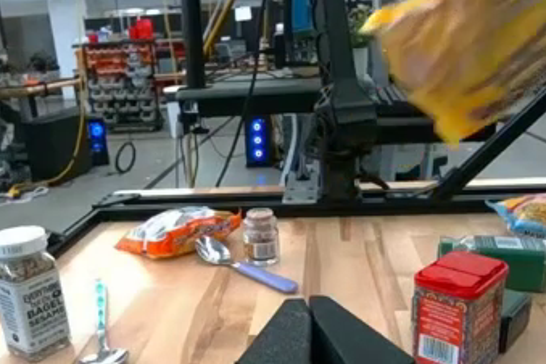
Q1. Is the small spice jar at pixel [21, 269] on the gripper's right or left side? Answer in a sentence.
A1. In this image, the small spice jar at pixel [21, 269] sits on the gripper's left.

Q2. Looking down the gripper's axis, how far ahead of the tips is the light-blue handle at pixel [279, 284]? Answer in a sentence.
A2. The remaining forward travel before the fingers are even with the light-blue handle at pixel [279, 284] is 399 mm.

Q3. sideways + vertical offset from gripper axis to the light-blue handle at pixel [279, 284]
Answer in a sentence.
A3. It's 11 mm right and 188 mm down in the gripper's frame.

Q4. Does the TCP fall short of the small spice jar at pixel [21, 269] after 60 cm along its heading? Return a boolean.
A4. false

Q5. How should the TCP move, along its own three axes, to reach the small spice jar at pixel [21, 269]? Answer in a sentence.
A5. The gripper should go 204 mm left, 122 mm down and 291 mm forward.

